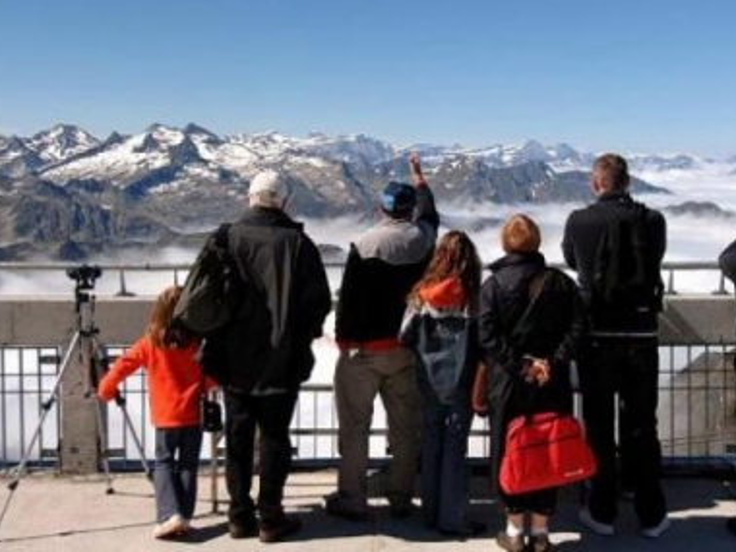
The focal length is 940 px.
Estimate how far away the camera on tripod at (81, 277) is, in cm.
685.5
